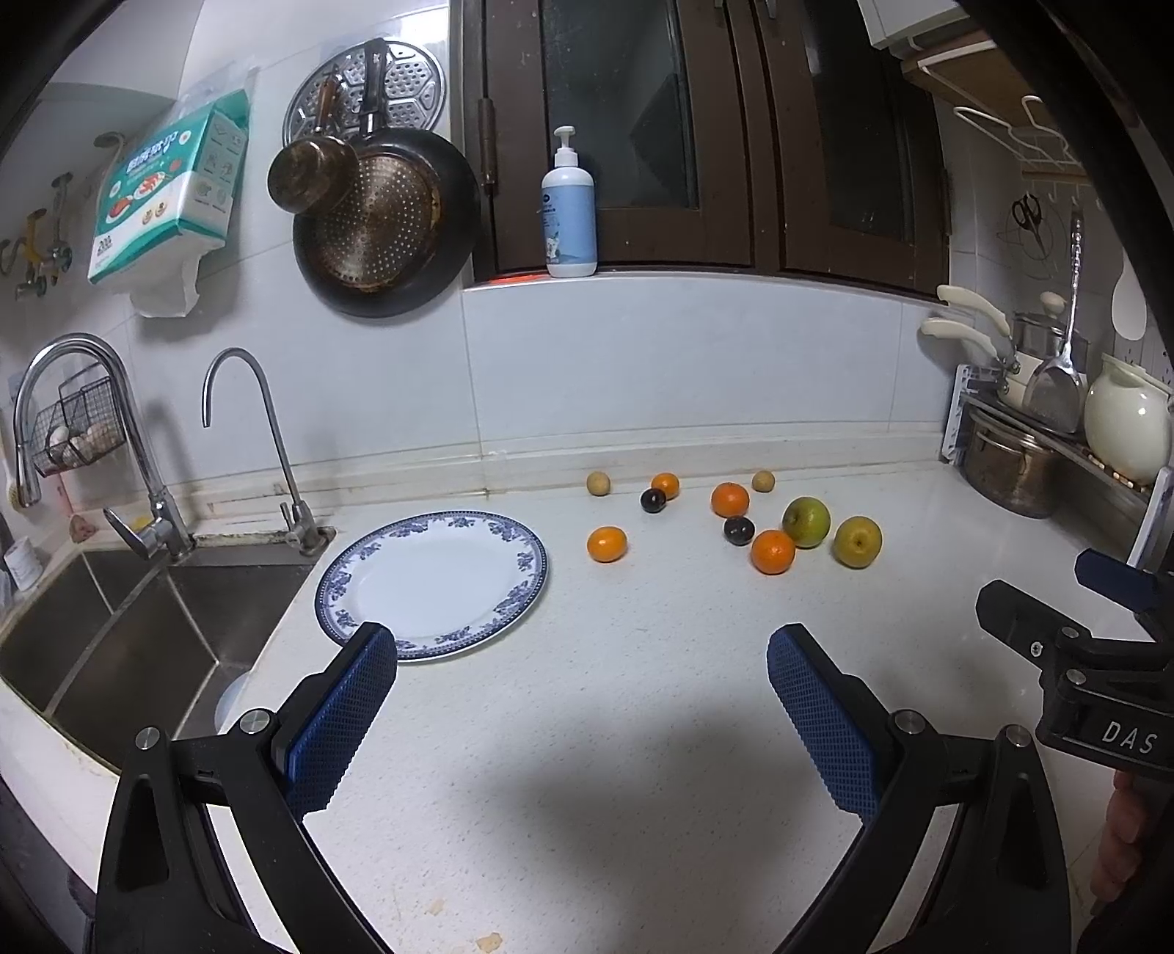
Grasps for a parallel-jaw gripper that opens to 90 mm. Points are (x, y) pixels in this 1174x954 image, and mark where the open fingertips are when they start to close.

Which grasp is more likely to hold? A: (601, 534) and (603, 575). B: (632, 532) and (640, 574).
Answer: A

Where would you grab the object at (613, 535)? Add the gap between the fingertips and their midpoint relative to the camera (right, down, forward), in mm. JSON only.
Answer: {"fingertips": [[576, 556], [637, 547]], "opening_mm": 57, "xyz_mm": [23, 50, 415]}

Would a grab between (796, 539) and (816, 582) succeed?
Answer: No

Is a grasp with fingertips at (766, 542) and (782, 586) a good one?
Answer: Yes

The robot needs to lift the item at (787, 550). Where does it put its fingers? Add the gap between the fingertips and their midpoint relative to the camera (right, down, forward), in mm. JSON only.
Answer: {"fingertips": [[741, 558], [800, 563]], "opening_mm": 56, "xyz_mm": [171, 57, 381]}

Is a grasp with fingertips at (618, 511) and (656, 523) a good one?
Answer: No

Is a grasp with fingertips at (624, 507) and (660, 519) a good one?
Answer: No

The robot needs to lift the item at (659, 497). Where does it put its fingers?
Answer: [[635, 495], [685, 503]]

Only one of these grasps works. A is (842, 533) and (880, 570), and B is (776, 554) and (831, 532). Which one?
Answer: A

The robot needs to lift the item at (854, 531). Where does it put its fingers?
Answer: [[826, 550], [884, 557]]

